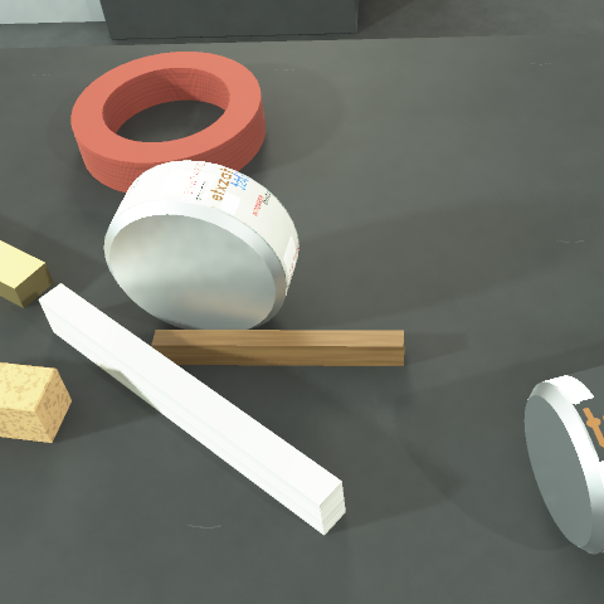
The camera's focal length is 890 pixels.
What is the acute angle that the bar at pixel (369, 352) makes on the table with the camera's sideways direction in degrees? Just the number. 5
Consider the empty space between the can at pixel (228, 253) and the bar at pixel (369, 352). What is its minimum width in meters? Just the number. 0.003
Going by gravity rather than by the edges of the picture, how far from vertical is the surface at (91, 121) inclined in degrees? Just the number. 90
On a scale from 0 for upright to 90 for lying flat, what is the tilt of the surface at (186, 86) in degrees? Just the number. 0
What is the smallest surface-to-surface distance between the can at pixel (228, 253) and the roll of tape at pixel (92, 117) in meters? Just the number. 0.069
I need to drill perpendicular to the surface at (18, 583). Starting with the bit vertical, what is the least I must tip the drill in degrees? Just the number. 0
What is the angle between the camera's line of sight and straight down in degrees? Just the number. 43
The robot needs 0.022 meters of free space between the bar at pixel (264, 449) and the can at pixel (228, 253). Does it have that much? no
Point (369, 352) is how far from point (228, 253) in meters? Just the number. 0.079
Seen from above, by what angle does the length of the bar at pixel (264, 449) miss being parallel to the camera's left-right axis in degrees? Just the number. 42
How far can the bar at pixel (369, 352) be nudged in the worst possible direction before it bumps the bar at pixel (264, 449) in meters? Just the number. 0.005
